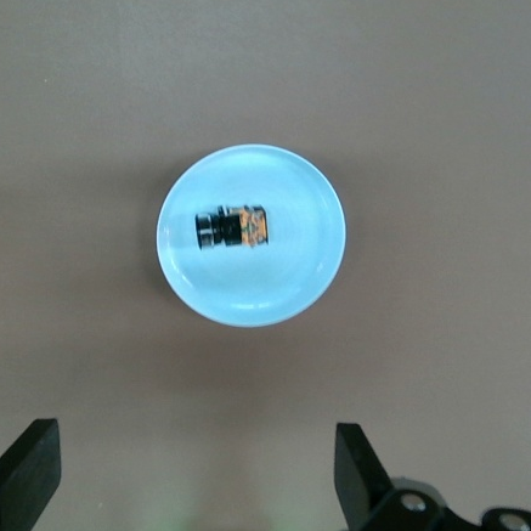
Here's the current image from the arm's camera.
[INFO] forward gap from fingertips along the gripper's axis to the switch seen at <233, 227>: 287 millimetres
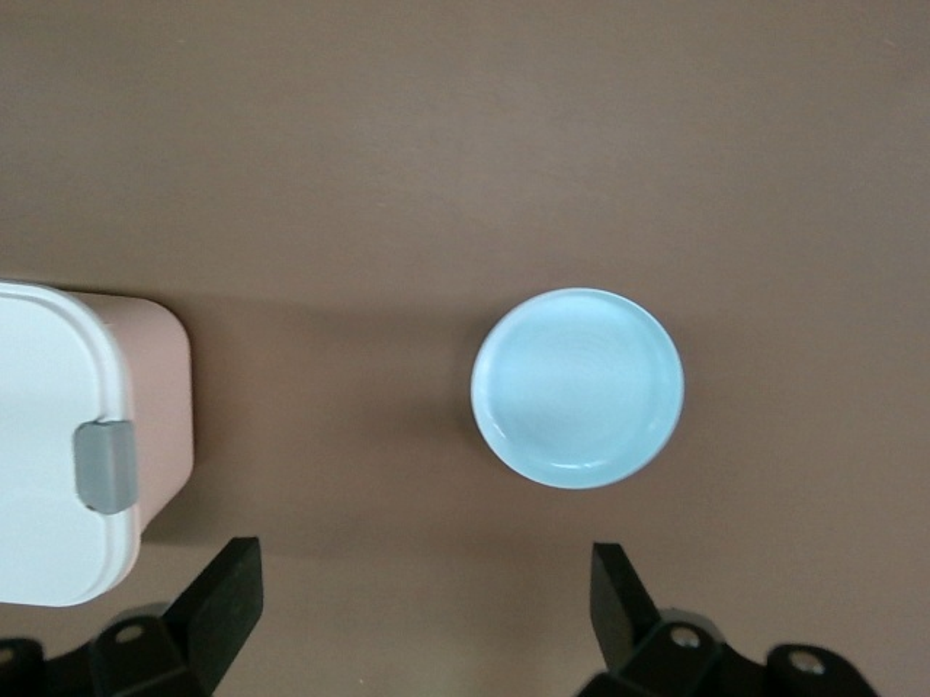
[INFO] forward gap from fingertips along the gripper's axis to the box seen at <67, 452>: 213 millimetres
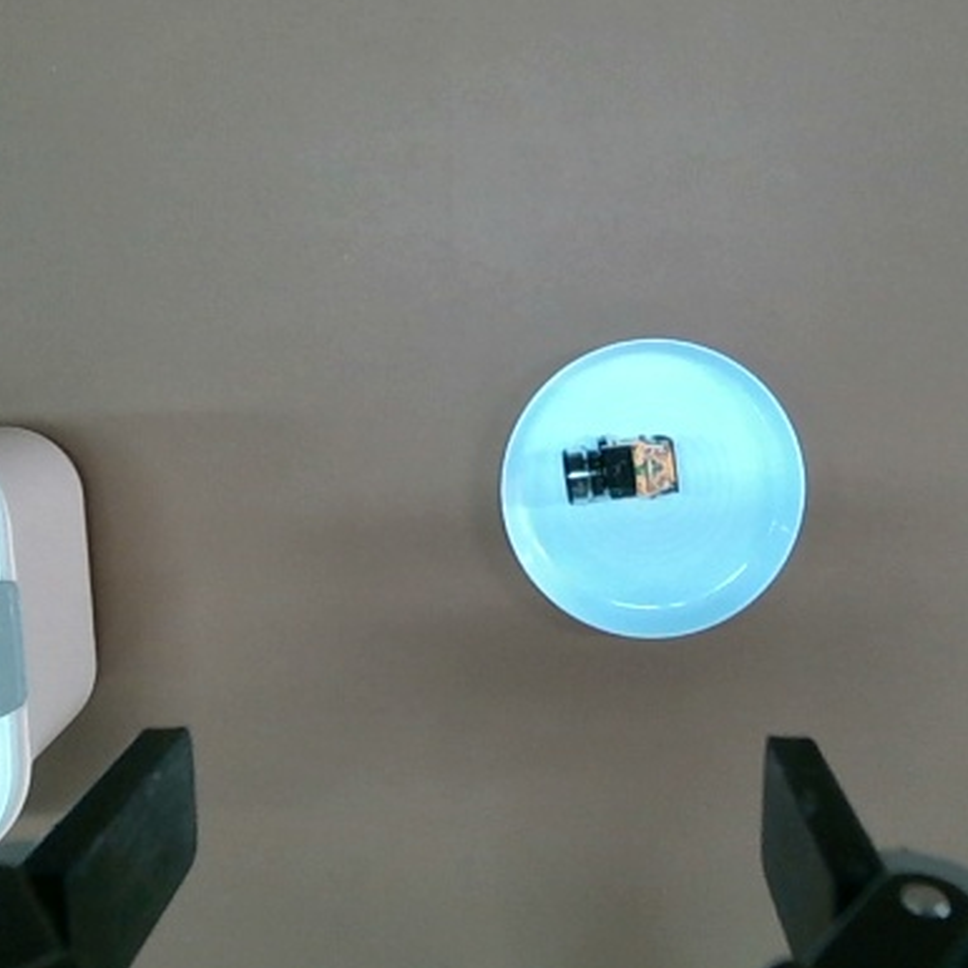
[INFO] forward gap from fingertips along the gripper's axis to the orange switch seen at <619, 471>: 423 millimetres
